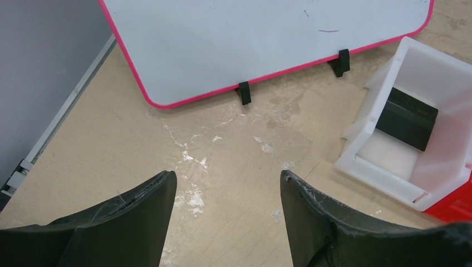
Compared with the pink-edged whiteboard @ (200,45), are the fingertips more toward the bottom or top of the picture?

The fingertips are closer to the bottom edge than the pink-edged whiteboard @ (200,45).

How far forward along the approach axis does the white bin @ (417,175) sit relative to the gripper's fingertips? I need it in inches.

3.7 inches along the approach axis.

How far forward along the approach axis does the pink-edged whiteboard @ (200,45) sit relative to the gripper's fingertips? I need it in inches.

8.1 inches along the approach axis.

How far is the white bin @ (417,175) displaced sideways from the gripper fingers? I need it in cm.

24.6 centimeters to the right.

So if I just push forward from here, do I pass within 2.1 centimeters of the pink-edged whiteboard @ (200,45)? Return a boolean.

false

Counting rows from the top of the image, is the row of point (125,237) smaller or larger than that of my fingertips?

The row number is larger for point (125,237).

